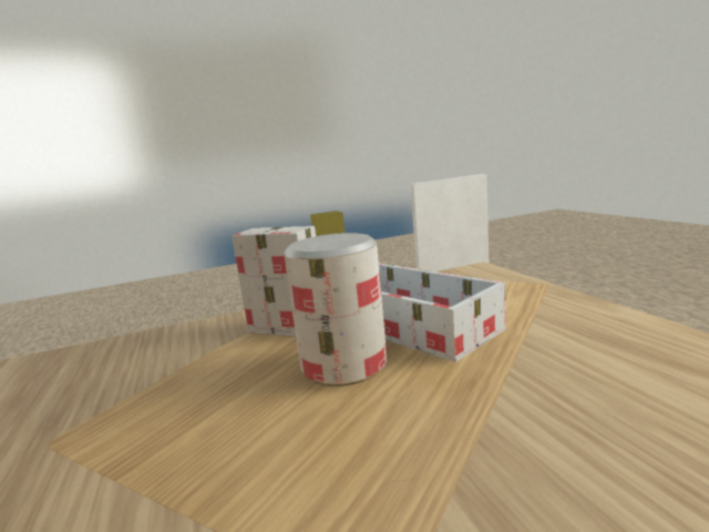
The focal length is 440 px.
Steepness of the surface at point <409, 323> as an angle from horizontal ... 90°
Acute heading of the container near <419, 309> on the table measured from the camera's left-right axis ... 47°
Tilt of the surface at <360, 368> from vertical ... 0°
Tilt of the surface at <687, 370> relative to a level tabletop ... 0°
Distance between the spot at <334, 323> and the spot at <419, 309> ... 8.9 cm
